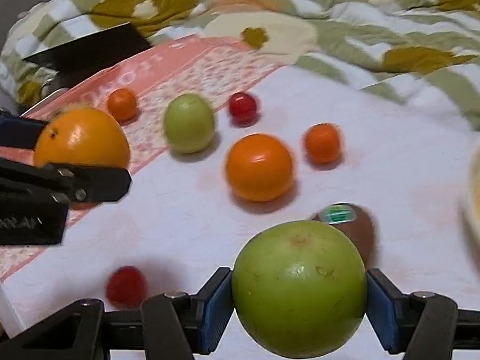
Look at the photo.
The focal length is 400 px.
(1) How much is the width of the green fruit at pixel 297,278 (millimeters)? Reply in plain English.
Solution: The real-world width of the green fruit at pixel 297,278 is close to 44 millimeters.
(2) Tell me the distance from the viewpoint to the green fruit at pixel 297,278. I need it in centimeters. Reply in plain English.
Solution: The distance from the camera to the green fruit at pixel 297,278 is 11.8 centimeters.
